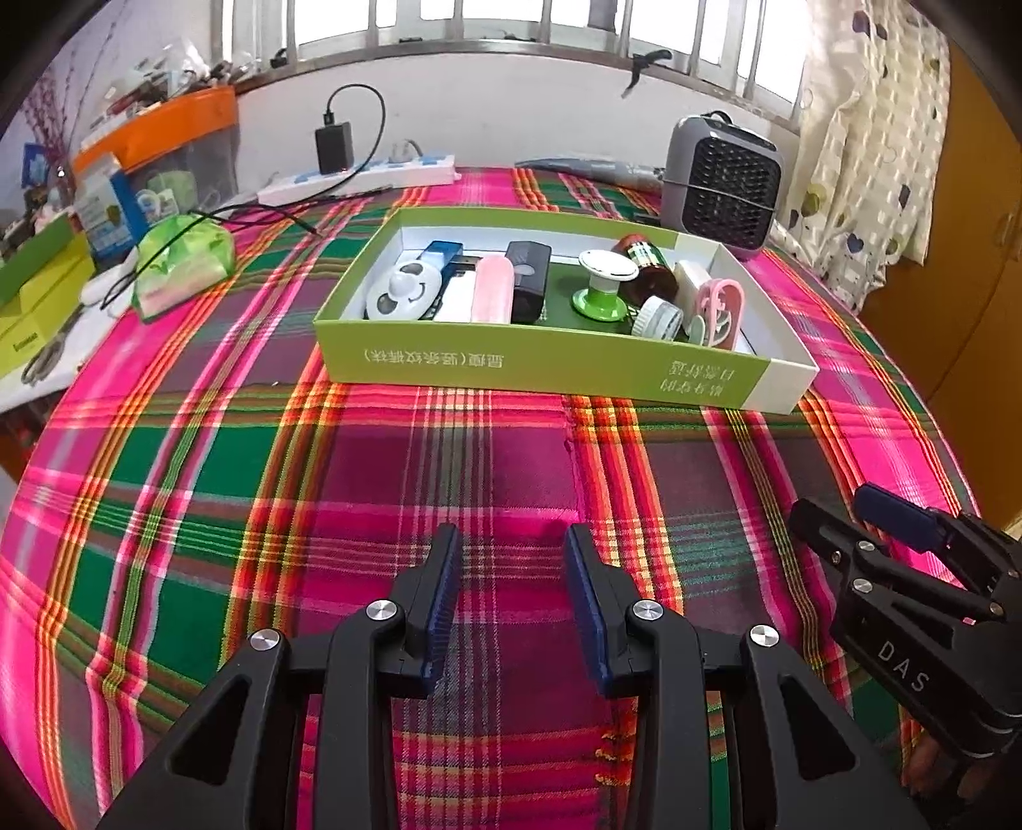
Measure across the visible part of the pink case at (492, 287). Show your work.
True size ≈ 1.7 cm
Opposite edges: (474, 286), (513, 290)
Size in pixels = √((513 − 474)² + (290 − 286)²) = 39 px
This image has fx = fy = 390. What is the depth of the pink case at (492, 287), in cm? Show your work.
Distance = focal length × true size ÷ size in pixels = 390 × 1.7 ÷ 39 = 17.0 cm
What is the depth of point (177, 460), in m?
0.14
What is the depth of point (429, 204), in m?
0.34
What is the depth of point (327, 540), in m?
0.12
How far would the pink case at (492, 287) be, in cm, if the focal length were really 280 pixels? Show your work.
Distance = focal length × true size ÷ size in pixels = 280 × 1.7 ÷ 39 = 12.2 cm
